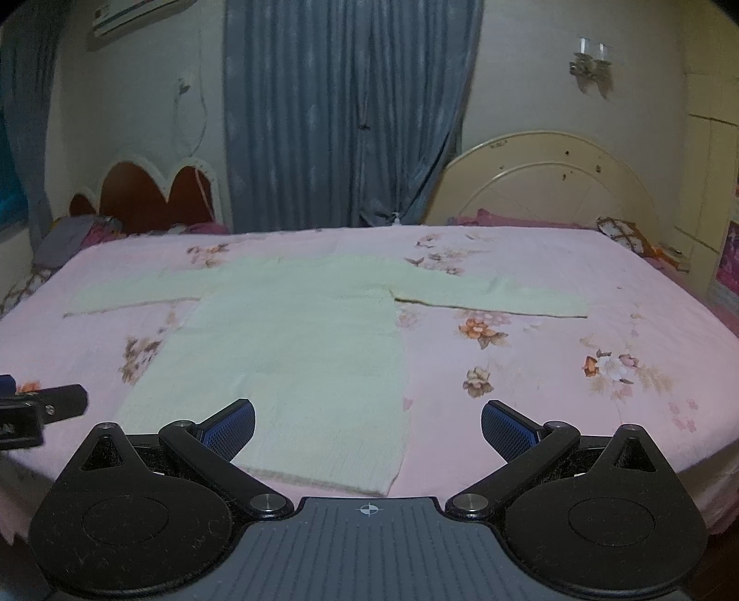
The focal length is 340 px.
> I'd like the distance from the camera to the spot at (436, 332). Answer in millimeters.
529 millimeters.
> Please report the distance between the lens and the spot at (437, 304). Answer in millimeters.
608 millimeters.
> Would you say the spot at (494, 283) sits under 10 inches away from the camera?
No.
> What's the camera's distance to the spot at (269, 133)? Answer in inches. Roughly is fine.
67 inches.
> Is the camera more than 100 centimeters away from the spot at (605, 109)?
Yes.
